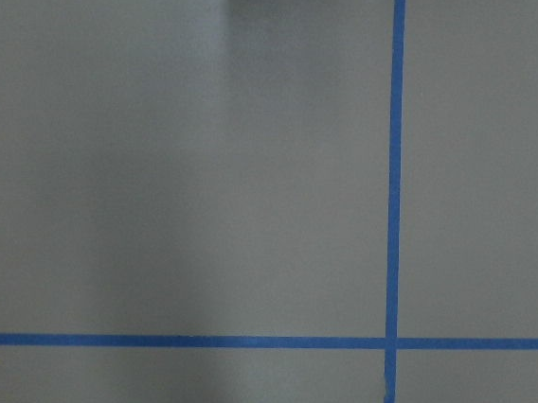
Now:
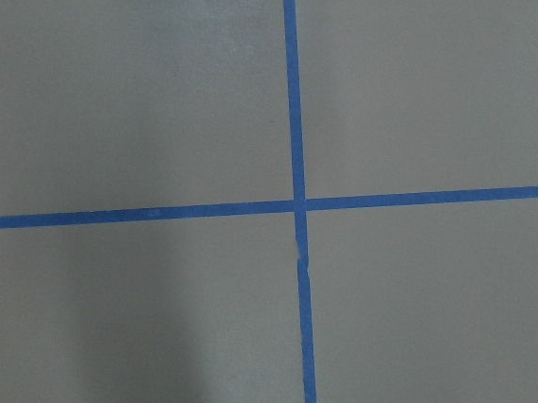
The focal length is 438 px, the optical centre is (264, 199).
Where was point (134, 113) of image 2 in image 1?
[238, 242]
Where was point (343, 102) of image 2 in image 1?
[439, 245]
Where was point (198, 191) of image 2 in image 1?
[293, 322]
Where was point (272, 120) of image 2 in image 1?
[369, 258]
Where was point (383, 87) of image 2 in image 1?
[478, 232]
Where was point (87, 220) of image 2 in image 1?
[186, 343]
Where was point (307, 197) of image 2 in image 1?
[398, 336]
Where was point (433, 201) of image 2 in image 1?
[518, 346]
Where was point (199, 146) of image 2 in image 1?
[297, 278]
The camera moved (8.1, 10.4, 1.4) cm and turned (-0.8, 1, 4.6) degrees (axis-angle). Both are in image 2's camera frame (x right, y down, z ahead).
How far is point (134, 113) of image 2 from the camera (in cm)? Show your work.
Match in image 1: (238, 242)
Lens distortion: small
Without the rotation = (238, 242) rotated by (0.8, -1, -4.6) degrees = (234, 238)
Disparity in y = 238 - 113 = 125 px
Pixels from centre = 238 - 199 = 39 px
Depth = (focal length * move down - pixels from centre * move ahead) / disparity = (438 * 10.4 - 39 * 1.4) / 125 = (4555.2 - 54.6) / 125 = 4500.6 / 125 = 36.0 cm
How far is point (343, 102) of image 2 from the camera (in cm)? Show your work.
Match in image 1: (439, 245)
Lens distortion: small
Without the rotation = (439, 245) rotated by (0.8, -1, -4.6) degrees = (433, 225)
Disparity in y = 225 - 102 = 123 px
Pixels from centre = 225 - 199 = 26 px
Depth = (focal length * move down - pixels from centre * move ahead) / disparity = (438 * 10.4 - 26 * 1.4) / 123 = (4555.2 - 36.4) / 123 = 4518.8 / 123 = 36.7 cm
